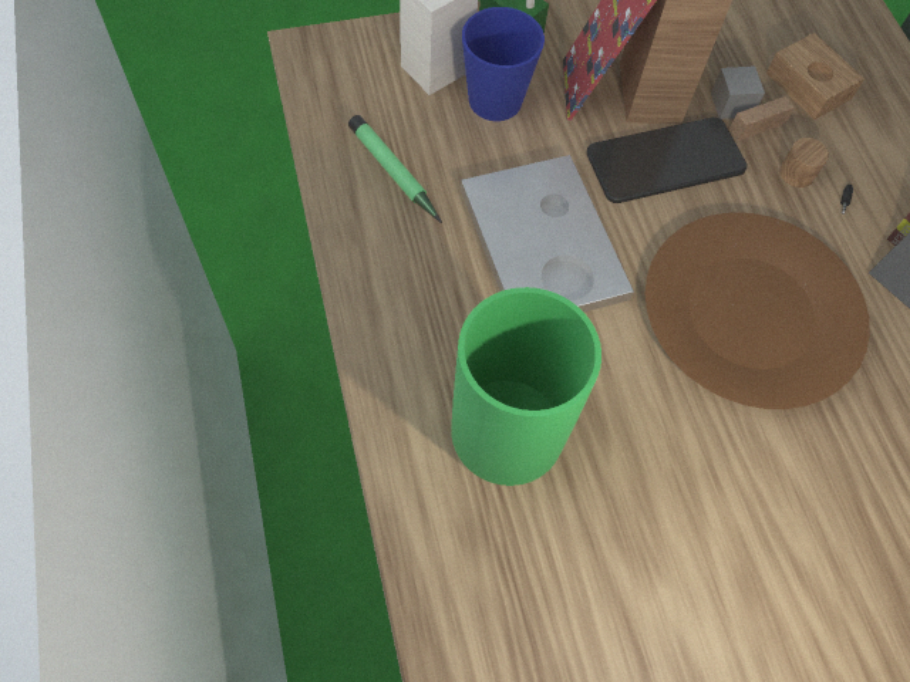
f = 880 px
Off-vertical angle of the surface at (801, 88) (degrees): 1
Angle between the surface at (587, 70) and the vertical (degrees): 17
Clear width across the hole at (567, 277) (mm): 48
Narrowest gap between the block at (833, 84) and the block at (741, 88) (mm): 39
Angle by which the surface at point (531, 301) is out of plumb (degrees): 0
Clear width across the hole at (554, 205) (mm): 28
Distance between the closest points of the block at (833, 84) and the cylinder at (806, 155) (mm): 60
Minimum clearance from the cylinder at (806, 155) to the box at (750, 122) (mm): 41
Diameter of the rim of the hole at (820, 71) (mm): 27
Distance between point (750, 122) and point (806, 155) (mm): 66
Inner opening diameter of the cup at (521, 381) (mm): 91
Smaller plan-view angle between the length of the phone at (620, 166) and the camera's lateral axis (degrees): 17
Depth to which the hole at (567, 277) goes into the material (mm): 11
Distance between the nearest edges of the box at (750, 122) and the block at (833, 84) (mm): 28
